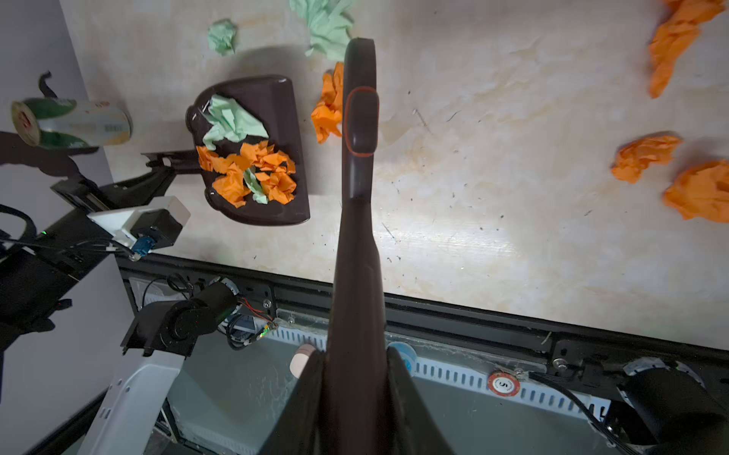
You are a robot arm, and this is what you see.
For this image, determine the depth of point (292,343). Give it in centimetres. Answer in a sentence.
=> Seen from the camera, point (292,343) lies at a depth of 46.6 cm.
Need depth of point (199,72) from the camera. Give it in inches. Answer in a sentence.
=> Point (199,72) appears at a camera distance of 14.6 in.
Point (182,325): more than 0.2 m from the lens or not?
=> yes
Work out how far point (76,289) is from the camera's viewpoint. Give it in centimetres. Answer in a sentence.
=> The distance between the lens and point (76,289) is 51.4 cm.
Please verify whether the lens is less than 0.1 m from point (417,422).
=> yes
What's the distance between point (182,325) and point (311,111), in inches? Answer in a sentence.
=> Point (182,325) and point (311,111) are 13.1 in apart.
